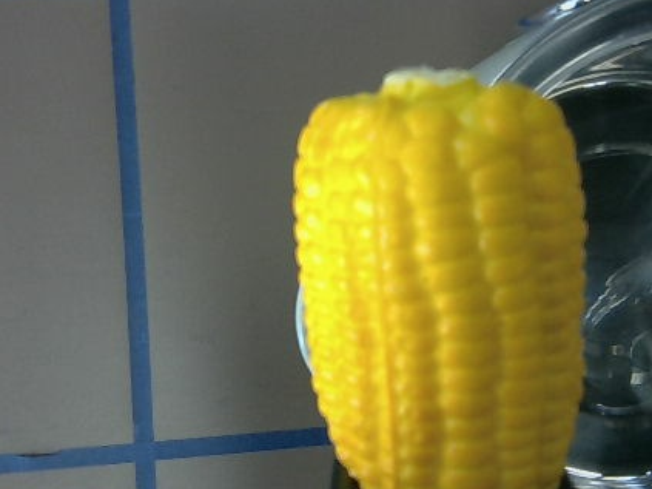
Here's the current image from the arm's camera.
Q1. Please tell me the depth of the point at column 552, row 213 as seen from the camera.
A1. ~112 mm

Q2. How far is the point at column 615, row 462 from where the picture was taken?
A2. ~347 mm

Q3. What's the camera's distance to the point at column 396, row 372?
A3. ~116 mm

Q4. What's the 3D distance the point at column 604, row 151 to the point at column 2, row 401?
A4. ~325 mm

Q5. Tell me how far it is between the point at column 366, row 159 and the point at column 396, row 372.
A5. ~35 mm

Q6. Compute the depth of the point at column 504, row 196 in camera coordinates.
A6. ~108 mm

